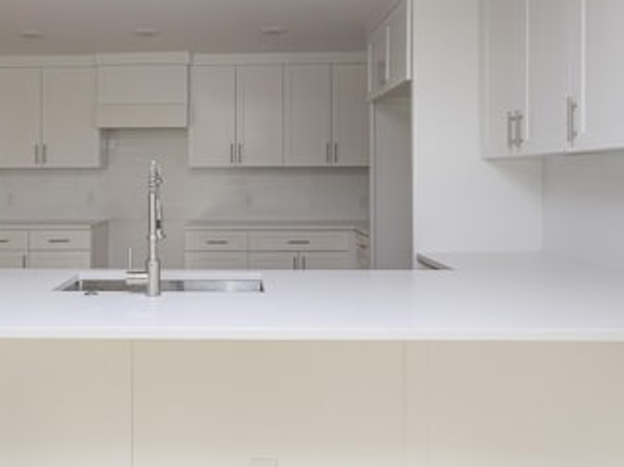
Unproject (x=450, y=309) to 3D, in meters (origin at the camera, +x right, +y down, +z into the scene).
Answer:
(0.35, 0.19, 1.84)

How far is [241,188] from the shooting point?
5.71 metres

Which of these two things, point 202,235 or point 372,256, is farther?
point 202,235

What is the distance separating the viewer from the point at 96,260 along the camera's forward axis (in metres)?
5.19

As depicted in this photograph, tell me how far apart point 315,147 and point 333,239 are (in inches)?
29.6

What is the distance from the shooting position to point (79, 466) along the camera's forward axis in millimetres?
1951

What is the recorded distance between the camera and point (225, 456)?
6.59 feet

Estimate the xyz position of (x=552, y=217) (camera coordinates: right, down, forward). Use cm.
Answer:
(110, -9, 335)

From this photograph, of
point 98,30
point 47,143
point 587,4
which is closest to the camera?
point 587,4

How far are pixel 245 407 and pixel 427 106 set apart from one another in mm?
1887

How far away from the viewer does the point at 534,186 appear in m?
3.45

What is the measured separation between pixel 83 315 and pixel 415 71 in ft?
7.23

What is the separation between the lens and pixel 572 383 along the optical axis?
2102 millimetres

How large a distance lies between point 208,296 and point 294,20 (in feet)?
8.48

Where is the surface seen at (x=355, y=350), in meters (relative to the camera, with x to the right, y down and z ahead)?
(0.11, 0.34, 2.03)

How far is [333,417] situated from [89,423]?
0.72 meters

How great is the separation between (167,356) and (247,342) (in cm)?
24

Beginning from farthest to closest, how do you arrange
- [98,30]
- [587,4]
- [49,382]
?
[98,30], [587,4], [49,382]

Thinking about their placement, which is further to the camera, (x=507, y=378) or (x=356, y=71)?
(x=356, y=71)

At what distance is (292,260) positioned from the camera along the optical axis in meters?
5.20

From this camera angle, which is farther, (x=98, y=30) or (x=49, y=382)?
(x=98, y=30)

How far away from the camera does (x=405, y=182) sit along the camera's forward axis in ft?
14.0

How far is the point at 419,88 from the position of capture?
330 cm
